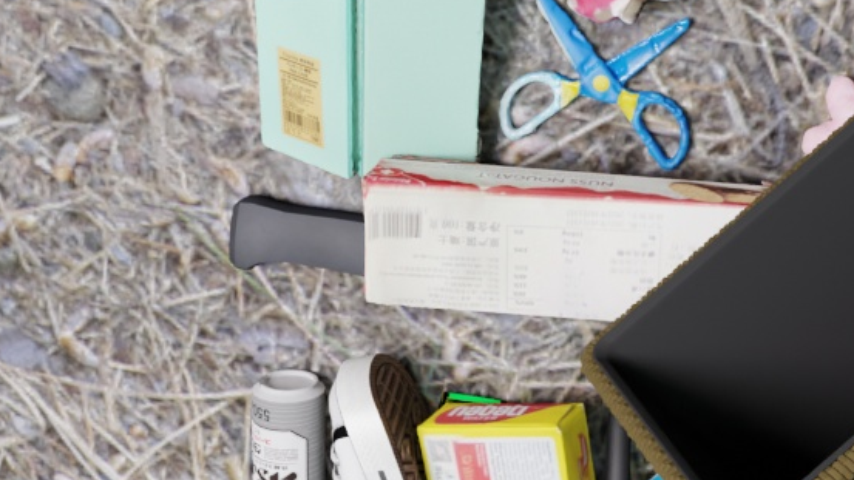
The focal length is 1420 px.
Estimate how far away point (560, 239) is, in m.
0.753
